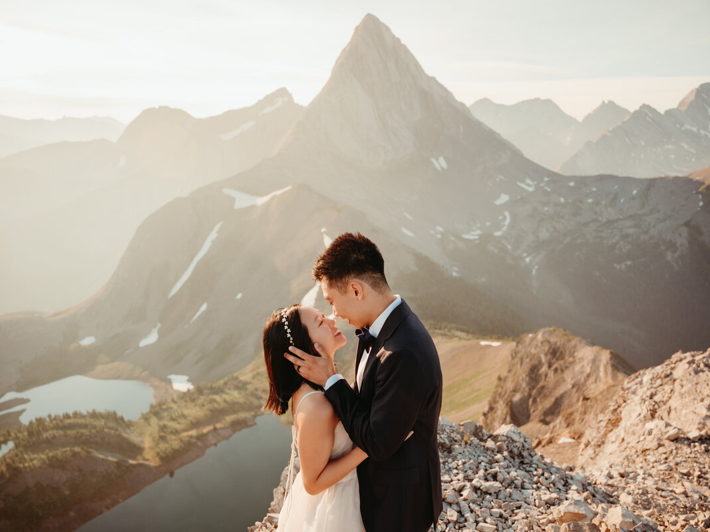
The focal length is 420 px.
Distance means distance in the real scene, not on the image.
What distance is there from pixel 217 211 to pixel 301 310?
74826 mm

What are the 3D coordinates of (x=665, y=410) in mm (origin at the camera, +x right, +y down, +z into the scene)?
(8726, 4077, 11945)

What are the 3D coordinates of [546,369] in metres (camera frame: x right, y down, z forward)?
(10.40, 5.64, 22.96)

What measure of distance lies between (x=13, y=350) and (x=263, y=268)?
41.4 metres

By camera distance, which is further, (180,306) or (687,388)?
(180,306)

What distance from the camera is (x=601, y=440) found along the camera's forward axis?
13.3m

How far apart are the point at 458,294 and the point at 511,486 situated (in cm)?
4834

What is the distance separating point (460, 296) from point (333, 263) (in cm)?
5243

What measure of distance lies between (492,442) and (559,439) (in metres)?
8.88

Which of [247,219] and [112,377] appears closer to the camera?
[112,377]

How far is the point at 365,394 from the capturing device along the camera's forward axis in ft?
11.4

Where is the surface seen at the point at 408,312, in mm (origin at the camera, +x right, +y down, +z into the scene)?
(473, 411, 3698)

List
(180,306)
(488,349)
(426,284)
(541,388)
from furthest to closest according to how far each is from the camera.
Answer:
(180,306) → (426,284) → (488,349) → (541,388)

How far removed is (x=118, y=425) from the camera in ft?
104

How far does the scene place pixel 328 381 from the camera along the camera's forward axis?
3.36 m

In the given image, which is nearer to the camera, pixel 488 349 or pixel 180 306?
pixel 488 349

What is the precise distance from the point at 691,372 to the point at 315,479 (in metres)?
13.4

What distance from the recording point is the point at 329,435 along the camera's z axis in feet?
11.0

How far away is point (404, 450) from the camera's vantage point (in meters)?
3.41

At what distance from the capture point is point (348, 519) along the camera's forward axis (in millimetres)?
3600

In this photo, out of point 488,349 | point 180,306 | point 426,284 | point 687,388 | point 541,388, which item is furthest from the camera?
point 180,306

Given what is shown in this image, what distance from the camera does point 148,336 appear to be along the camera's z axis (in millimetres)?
61245

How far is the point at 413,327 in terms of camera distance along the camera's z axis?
3448mm
